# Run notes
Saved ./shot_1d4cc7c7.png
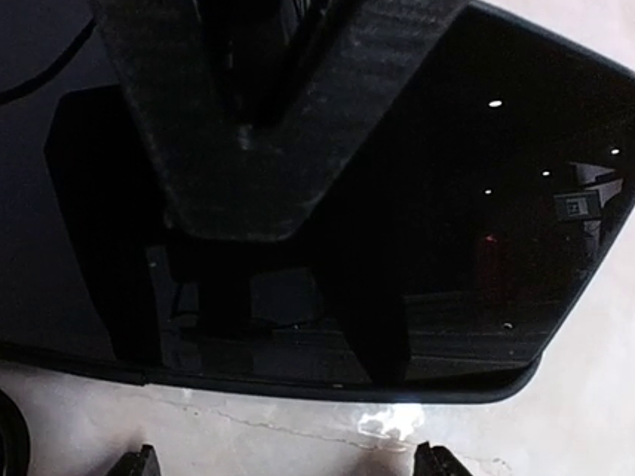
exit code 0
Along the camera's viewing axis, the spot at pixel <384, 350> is 99 millimeters out.
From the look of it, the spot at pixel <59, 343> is 91 millimeters from the camera.
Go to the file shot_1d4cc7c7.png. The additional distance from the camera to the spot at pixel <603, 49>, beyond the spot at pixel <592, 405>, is 30 millimeters.
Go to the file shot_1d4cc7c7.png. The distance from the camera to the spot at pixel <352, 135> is 60 millimeters.
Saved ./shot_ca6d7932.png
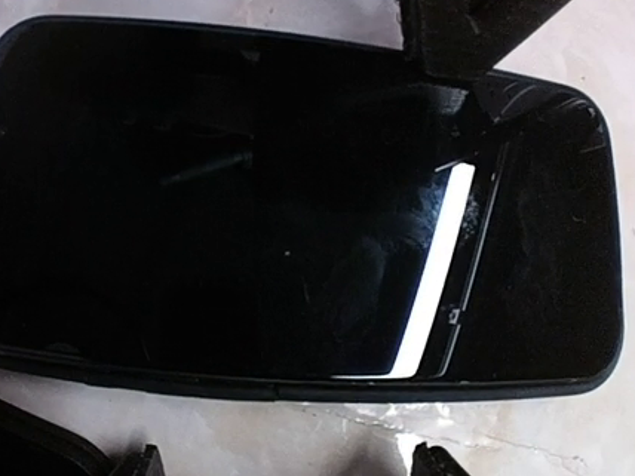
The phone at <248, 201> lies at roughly 104 millimeters from the camera.
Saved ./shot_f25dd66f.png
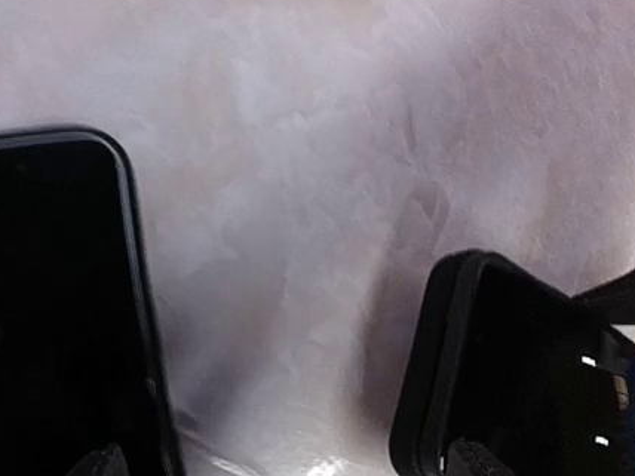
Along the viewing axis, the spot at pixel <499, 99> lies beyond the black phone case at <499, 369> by 72 millimeters.
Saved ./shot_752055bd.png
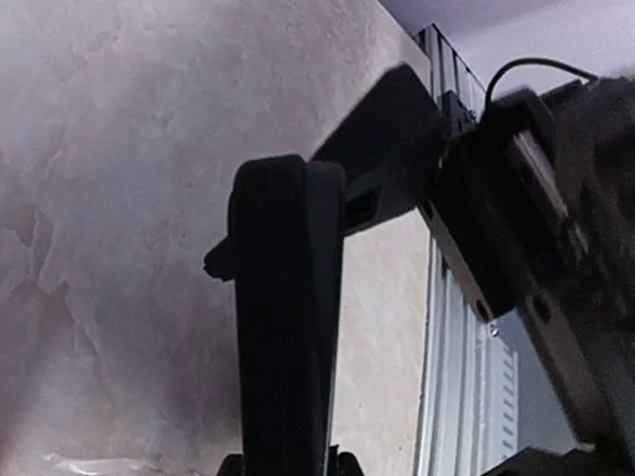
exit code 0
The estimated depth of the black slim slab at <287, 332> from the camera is 72 millimeters.
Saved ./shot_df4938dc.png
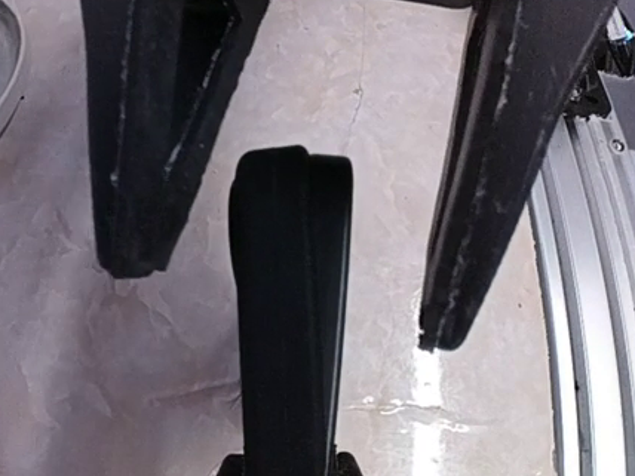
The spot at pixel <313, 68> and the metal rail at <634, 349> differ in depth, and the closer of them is the metal rail at <634, 349>.
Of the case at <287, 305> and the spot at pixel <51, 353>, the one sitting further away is the spot at pixel <51, 353>.
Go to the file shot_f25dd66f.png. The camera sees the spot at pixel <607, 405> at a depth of 171 millimeters.
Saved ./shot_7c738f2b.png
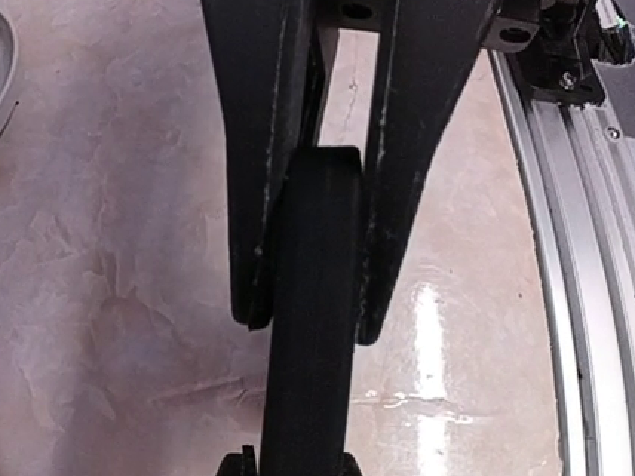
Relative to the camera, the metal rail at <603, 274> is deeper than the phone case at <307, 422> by 191 millimeters.
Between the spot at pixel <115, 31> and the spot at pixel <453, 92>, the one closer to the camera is the spot at pixel <453, 92>.
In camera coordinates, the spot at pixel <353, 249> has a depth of 78 millimeters.
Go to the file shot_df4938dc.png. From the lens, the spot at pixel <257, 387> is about 71 millimeters away.
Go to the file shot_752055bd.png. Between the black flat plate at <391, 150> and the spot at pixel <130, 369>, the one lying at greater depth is the spot at pixel <130, 369>.
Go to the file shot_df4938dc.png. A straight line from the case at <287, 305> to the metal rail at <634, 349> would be 252 millimeters long.
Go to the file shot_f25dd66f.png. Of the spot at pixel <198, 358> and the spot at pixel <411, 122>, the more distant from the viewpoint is the spot at pixel <411, 122>.
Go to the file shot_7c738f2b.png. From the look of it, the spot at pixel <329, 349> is 74 millimeters from the camera.
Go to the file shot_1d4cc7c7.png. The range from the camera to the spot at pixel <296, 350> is 96 millimeters.
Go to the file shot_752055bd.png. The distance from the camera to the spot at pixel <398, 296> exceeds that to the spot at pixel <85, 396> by 152 millimeters.
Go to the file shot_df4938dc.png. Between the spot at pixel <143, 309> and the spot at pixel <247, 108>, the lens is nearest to the spot at pixel <143, 309>.
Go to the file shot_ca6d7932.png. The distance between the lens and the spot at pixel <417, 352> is 103 millimeters.
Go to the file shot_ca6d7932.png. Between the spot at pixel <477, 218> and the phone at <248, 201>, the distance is 50 millimeters.
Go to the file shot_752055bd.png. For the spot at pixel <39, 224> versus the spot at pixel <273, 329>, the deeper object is the spot at pixel <39, 224>.
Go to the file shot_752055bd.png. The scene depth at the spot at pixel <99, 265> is 168 millimeters.
